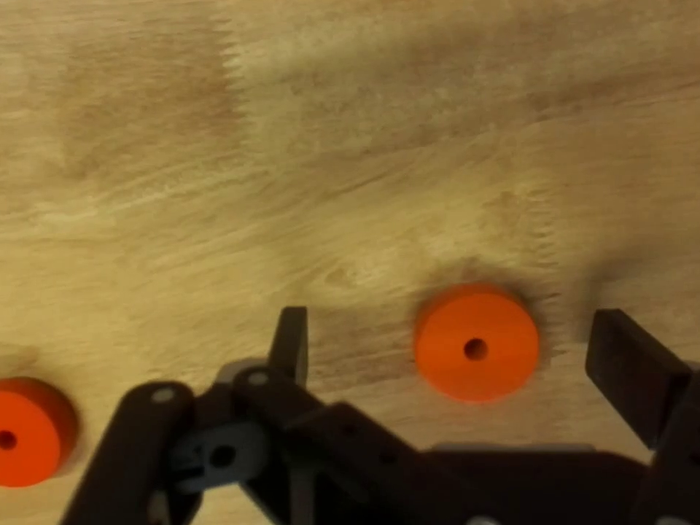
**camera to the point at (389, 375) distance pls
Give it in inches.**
The point at (389, 375) sits about 6.9 inches away.

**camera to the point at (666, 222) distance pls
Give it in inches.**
The point at (666, 222) sits about 6.3 inches away.

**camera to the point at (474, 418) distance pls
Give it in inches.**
The point at (474, 418) sits about 7.0 inches away.

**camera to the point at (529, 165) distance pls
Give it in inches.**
The point at (529, 165) sits about 6.3 inches away.

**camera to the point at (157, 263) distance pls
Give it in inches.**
The point at (157, 263) sits about 6.8 inches away.

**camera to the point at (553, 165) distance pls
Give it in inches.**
The point at (553, 165) sits about 6.3 inches away.

